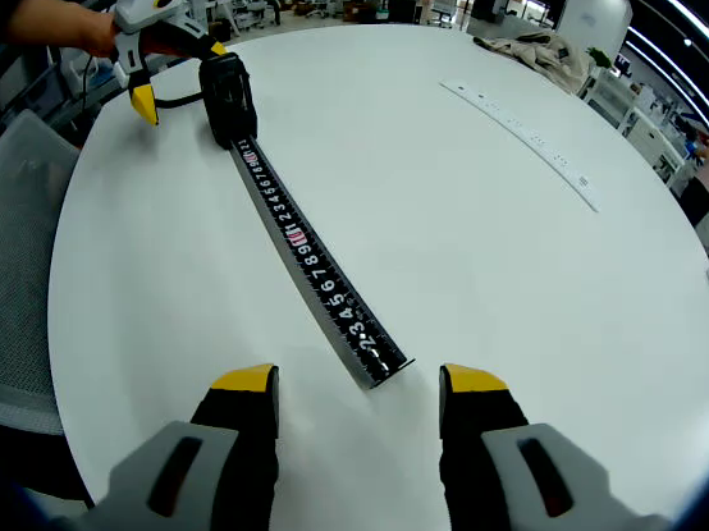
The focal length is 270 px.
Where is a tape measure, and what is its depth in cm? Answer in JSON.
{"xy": [362, 343], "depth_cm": 13.6}
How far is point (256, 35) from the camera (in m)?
2.758
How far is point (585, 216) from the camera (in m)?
0.233
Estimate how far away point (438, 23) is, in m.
3.735
